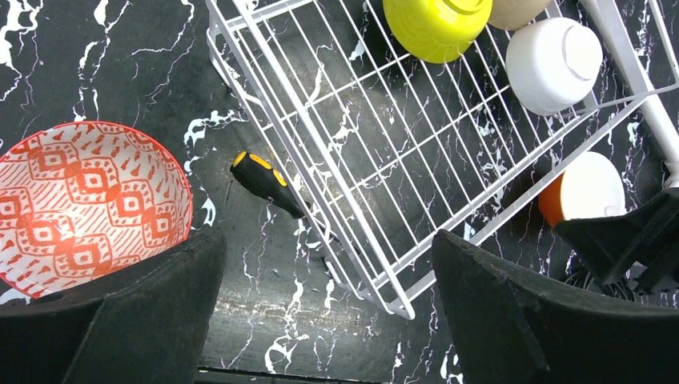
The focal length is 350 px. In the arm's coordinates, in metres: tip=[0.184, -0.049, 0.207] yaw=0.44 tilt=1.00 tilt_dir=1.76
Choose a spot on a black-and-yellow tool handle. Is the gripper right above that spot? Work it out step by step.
Black-and-yellow tool handle: at (263, 180)
Spot straight below the gripper: (256, 228)
Offset right in the picture ≈ 0.002 m
Offset up in the picture ≈ 0.043 m
Picture right, in the arm's axes = (cos(yaw), sin(yaw)) = (cos(0.44), sin(0.44)) = (0.905, 0.426)
Picture up, in the arm's axes = (-sin(yaw), cos(yaw)) = (-0.426, 0.905)
Move = offset right * picture right + offset up * picture up = 0.002 * (0.905, 0.426) + 0.043 * (-0.426, 0.905) = (-0.017, 0.040) m
Goal = tip + move = (0.184, -0.049) + (-0.017, 0.040) = (0.167, -0.009) m
Length of the move = sqrt((-0.017)^2 + 0.040^2) = 0.043 m
Lined up (within 0.02 m)? 0.043 >= 0.02, so no
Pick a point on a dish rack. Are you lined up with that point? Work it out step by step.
Dish rack: at (402, 136)
Spot straight below the gripper: (256, 228)
Offset right in the picture ≈ 0.161 m
Offset up in the picture ≈ 0.104 m
Picture right, in the arm's axes = (cos(yaw), sin(yaw)) = (cos(0.44), sin(0.44)) = (0.905, 0.426)
Picture up, in the arm's axes = (-sin(yaw), cos(yaw)) = (-0.426, 0.905)
Move = offset right * picture right + offset up * picture up = 0.161 * (0.905, 0.426) + 0.104 * (-0.426, 0.905) = (0.101, 0.163) m
Goal = tip + move = (0.184, -0.049) + (0.101, 0.163) = (0.285, 0.114) m
Length of the move = sqrt(0.101^2 + 0.163^2) = 0.192 m
Lined up (within 0.02 m)? 0.192 >= 0.02, so no
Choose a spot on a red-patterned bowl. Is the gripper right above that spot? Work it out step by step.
Red-patterned bowl: at (95, 191)
Spot straight below the gripper: (256, 228)
Offset right in the picture ≈ -0.125 m
Offset up in the picture ≈ 0.028 m
Picture right, in the arm's axes = (cos(yaw), sin(yaw)) = (cos(0.44), sin(0.44)) = (0.905, 0.426)
Picture up, in the arm's axes = (-sin(yaw), cos(yaw)) = (-0.426, 0.905)
Move = offset right * picture right + offset up * picture up = -0.125 * (0.905, 0.426) + 0.028 * (-0.426, 0.905) = (-0.125, -0.028) m
Goal = tip + move = (0.184, -0.049) + (-0.125, -0.028) = (0.059, -0.077) m
Length of the move = sqrt((-0.125)^2 + (-0.028)^2) = 0.128 m
Lined up (within 0.02 m)? 0.128 >= 0.02, so no
